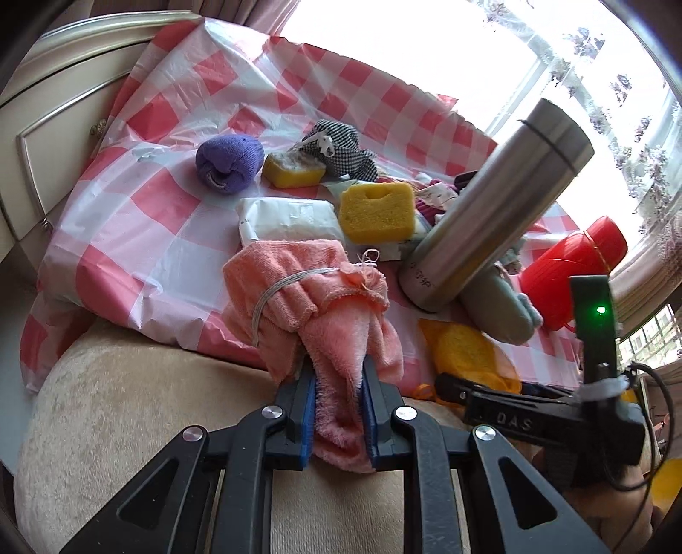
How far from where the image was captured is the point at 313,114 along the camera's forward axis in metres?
0.442

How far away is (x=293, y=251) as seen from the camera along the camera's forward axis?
0.124 metres

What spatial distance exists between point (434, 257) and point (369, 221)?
0.064 m

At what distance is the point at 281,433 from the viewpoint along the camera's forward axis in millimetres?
72

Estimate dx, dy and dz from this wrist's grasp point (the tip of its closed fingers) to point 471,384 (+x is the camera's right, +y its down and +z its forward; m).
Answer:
(0.096, 0.029, 0.030)

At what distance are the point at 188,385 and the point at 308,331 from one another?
0.071 metres

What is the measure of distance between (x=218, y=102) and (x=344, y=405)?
0.384 m

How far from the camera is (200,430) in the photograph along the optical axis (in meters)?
0.066

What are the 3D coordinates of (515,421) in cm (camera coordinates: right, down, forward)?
(10.4, 7.4, 11.4)

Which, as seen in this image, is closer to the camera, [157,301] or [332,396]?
[332,396]

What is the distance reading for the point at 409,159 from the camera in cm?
52.9

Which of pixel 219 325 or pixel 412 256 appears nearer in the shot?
pixel 219 325

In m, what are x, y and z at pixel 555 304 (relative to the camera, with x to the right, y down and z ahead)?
(0.365, 0.017, 0.326)

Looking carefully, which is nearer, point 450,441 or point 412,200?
point 450,441

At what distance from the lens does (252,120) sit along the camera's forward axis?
0.330 m

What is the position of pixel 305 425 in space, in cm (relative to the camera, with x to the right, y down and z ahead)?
(-0.9, 4.0, 7.3)

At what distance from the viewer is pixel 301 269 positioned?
0.119 metres

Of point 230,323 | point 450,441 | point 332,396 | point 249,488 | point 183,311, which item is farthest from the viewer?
point 183,311

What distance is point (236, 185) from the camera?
22.9cm

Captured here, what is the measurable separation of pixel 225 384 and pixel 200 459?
0.074 m

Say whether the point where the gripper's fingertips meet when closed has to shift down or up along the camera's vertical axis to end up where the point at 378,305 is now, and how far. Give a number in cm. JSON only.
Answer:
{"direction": "up", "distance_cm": 3.0}

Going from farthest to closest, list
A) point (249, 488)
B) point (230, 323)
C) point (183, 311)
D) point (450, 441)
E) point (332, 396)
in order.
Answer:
point (183, 311), point (230, 323), point (332, 396), point (450, 441), point (249, 488)

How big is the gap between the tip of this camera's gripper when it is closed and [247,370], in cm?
5.7

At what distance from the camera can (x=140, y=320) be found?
0.454 ft

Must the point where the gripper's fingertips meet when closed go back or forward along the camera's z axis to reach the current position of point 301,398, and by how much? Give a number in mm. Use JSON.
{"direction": "back", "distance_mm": 46}

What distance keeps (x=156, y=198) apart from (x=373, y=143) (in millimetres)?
461

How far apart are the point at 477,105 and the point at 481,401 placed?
0.790m
